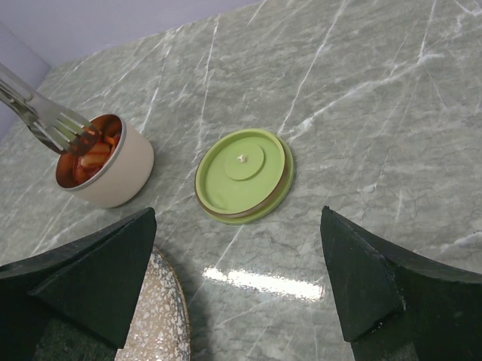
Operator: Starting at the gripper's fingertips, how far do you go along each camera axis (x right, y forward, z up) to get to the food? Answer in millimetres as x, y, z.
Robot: -209, 246, 37
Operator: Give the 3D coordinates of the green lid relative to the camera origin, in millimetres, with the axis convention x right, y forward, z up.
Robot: -2, 314, 6
